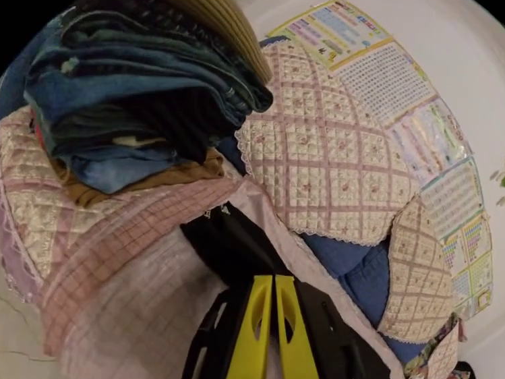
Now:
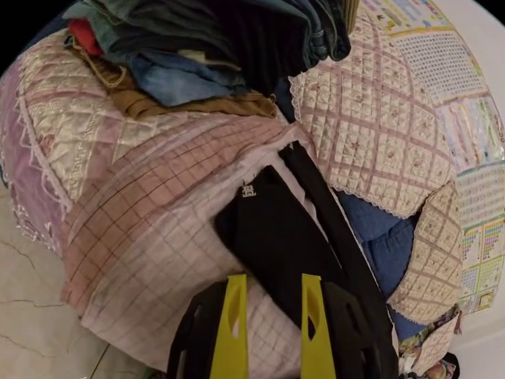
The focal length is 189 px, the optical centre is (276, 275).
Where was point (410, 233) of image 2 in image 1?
[384, 258]
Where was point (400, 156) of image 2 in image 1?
[356, 186]
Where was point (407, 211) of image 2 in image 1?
[376, 237]
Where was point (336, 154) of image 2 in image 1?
[290, 199]
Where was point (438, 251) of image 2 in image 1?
[418, 268]
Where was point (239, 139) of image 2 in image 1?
[178, 209]
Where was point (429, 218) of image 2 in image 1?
[400, 239]
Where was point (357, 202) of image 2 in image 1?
[321, 241]
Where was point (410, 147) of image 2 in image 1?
[364, 174]
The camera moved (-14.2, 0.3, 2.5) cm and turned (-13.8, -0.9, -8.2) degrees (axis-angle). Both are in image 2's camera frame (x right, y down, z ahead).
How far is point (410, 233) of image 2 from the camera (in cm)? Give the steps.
In image 1: (384, 258)
Lens distortion: too large to triangulate
Depth by eye ≈ 118.8 cm
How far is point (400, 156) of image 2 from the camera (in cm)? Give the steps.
In image 1: (356, 186)
Lens distortion: too large to triangulate
Depth by eye ≈ 82.6 cm
